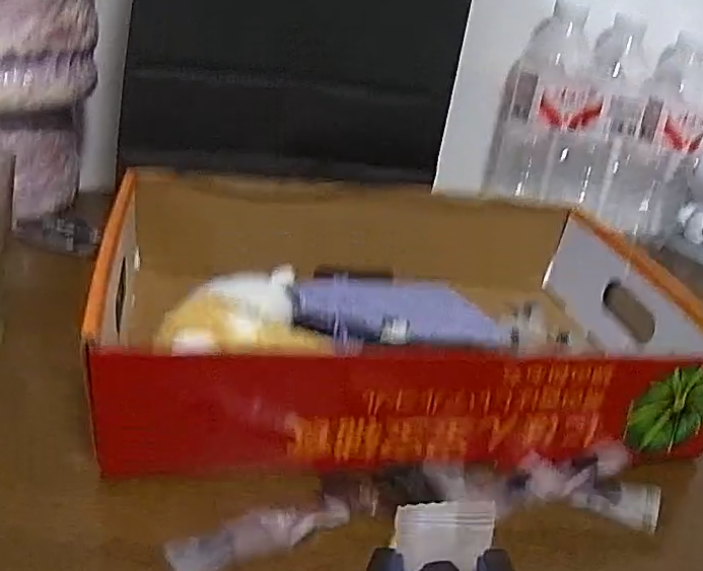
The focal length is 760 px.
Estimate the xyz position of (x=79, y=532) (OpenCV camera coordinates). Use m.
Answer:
(-0.116, 0.099, 0.290)

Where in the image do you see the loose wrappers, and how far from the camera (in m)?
(256,539), 0.296 m

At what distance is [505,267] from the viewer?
1.871ft

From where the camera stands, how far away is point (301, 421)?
32.4cm

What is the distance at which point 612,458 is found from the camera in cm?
36.7

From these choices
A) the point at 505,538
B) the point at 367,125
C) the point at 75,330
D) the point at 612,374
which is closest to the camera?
the point at 505,538

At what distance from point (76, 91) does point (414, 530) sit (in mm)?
528

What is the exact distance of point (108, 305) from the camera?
0.345 metres

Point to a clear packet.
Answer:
[443,539]

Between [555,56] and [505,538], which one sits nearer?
[505,538]

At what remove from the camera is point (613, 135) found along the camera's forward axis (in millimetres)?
689

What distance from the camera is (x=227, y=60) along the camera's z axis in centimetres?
55.1

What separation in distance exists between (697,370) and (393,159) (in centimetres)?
31.8

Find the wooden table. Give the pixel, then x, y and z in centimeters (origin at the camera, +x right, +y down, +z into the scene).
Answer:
[22, 513], at (-14.3, 9.2, 29.4)

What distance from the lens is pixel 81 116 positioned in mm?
636

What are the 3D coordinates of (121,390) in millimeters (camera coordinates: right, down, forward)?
(-95, 41, 300)

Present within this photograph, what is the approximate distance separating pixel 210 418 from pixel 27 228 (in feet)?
1.104

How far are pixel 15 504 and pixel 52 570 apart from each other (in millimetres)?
44

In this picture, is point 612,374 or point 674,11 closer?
point 612,374

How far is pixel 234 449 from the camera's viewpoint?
1.067ft

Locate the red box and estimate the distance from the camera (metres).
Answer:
[408,412], 0.333 metres
